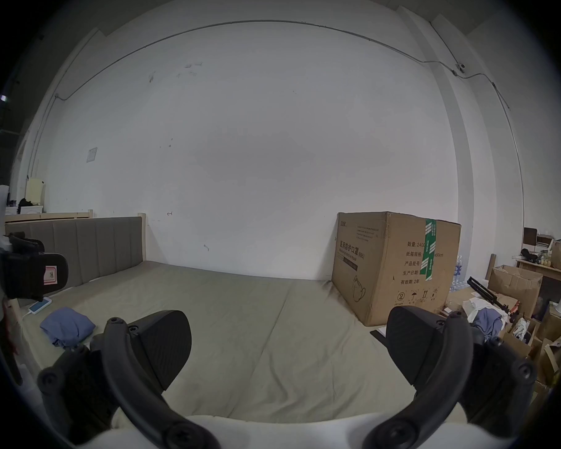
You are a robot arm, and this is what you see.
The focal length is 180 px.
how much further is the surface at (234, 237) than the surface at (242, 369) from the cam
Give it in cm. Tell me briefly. 82.8 centimetres more distance.
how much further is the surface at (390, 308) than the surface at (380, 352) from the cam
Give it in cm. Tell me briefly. 17.3 centimetres more distance.
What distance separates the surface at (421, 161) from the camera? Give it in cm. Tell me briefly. Close to 120.9 centimetres.
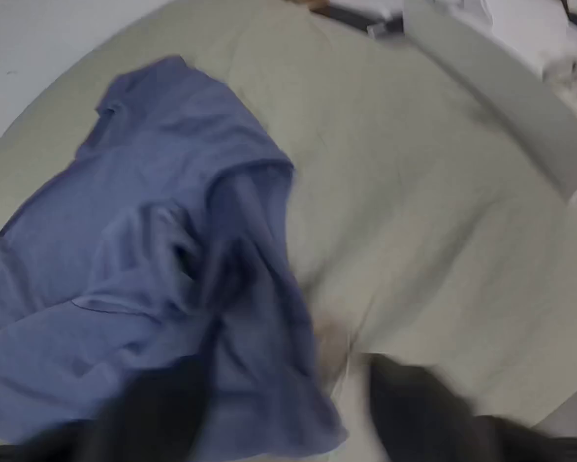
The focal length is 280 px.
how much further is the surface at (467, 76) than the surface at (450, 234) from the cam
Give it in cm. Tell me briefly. 4.6 centimetres more distance.
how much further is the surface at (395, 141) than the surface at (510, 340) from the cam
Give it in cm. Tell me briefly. 7.9 centimetres more distance.
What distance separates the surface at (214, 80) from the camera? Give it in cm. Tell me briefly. Close to 29.0 centimetres.
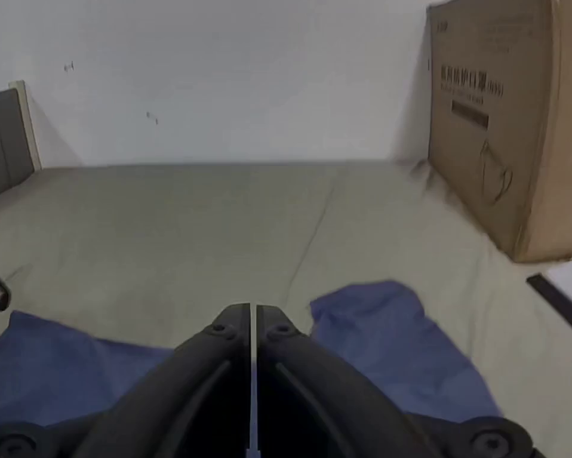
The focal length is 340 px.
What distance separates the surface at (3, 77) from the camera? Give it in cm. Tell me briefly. Close to 98.0 centimetres.
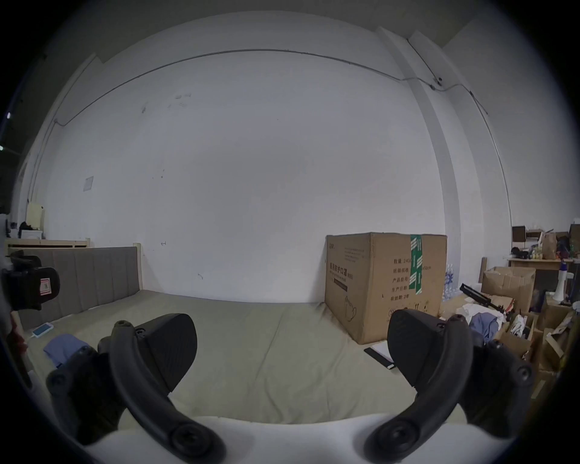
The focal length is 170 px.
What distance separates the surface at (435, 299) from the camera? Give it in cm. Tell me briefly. Close to 65.0 centimetres.
